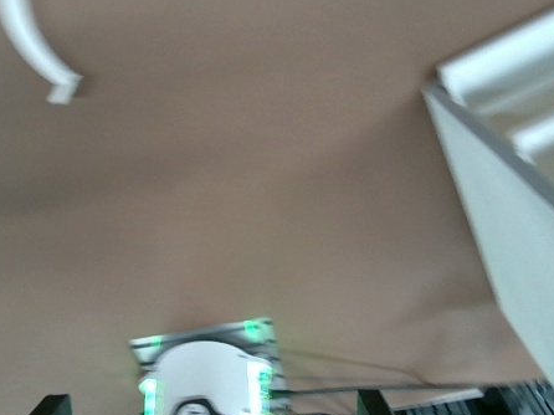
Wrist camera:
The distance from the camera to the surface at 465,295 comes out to 26 inches.
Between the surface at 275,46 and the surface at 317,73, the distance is 2 inches.
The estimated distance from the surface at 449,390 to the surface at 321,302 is 12 inches.
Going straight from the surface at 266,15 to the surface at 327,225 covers 10 inches.
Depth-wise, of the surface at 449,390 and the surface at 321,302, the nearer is the surface at 321,302.
